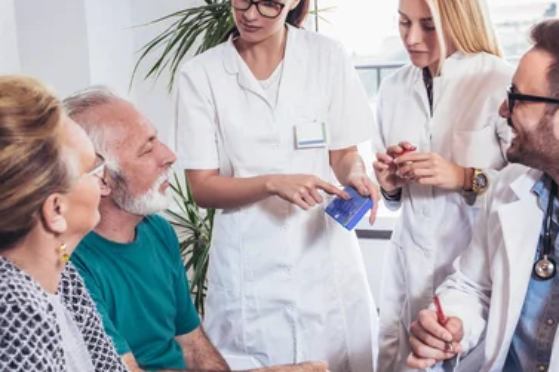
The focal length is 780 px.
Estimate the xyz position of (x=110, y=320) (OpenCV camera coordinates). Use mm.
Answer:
(-375, 300, 1737)

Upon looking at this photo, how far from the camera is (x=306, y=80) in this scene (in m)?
2.48

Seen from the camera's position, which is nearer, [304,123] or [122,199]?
[122,199]

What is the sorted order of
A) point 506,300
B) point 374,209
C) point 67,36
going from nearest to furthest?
point 506,300, point 374,209, point 67,36

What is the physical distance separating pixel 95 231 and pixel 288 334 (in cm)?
81

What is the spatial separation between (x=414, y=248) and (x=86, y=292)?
1148 mm

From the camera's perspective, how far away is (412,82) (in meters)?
2.43

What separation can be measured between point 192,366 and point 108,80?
1860 millimetres

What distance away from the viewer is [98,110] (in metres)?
1.89

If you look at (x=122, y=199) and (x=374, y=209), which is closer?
(x=122, y=199)

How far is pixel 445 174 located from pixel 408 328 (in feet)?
1.74

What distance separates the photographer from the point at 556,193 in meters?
1.79

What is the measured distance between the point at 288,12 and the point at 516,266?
1167 mm

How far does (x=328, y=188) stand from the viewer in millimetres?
2173

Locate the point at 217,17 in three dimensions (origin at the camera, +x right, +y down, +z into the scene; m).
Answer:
(-0.25, -0.68, 3.15)

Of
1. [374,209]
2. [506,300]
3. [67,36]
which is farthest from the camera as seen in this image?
[67,36]

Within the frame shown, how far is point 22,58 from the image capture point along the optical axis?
3535mm

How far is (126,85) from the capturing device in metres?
3.69

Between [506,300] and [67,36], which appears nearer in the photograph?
[506,300]

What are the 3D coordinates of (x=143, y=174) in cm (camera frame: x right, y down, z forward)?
(-33, -3, 189)

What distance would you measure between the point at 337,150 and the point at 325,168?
72mm

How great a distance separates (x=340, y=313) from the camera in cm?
246

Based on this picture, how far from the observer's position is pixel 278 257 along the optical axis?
2408 mm
